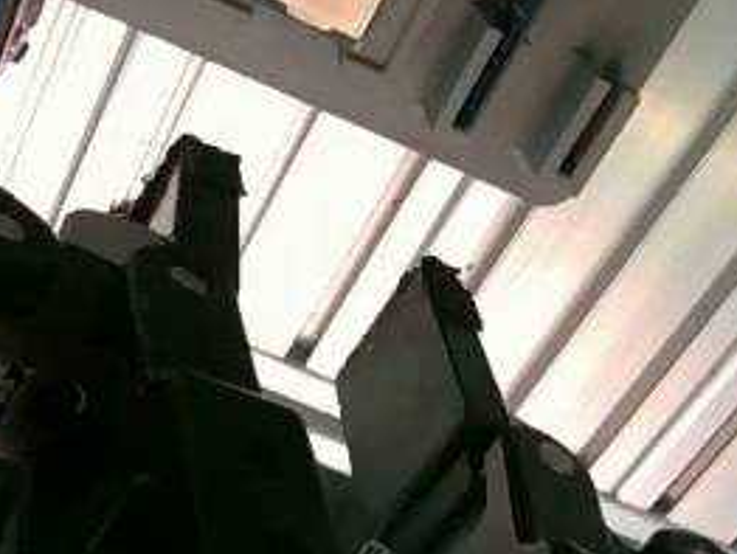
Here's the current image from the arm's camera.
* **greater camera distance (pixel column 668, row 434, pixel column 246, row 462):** pixel column 668, row 434
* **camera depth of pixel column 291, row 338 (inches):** 15.9
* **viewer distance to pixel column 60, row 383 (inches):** 4.3
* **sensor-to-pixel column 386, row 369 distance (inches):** 6.0
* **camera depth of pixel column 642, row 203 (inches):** 15.3
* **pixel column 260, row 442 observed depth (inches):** 3.7
